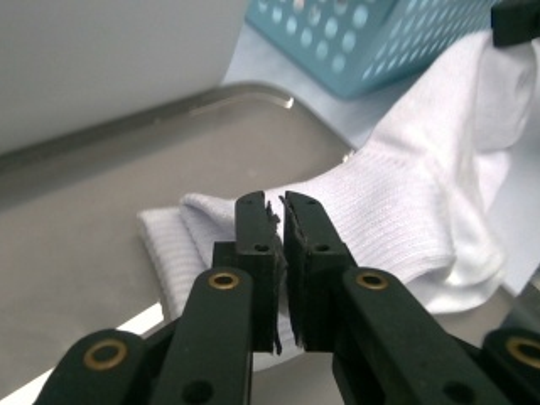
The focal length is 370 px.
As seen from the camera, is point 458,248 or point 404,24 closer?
point 458,248

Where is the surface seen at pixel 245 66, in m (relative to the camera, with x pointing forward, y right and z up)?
(0.246, -0.017, 0.092)

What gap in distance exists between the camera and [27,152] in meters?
0.149

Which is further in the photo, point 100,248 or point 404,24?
point 404,24

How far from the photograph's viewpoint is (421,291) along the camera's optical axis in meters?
0.155

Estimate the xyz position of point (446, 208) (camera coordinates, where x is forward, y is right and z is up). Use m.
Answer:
(0.165, 0.075, -0.003)

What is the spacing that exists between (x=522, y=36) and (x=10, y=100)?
0.262 m

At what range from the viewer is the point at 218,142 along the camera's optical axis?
7.62 inches

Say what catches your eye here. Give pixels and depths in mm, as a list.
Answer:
- sock (419,194): 160 mm

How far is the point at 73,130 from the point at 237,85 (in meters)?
0.100

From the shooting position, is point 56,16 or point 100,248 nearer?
point 56,16

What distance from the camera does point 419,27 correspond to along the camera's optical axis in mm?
246

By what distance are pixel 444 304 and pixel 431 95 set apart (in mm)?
104

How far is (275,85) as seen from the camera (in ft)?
0.798

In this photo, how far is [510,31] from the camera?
221 millimetres

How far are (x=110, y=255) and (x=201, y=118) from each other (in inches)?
3.71

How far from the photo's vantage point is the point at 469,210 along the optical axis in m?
0.178

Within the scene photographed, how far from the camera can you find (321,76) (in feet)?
0.834
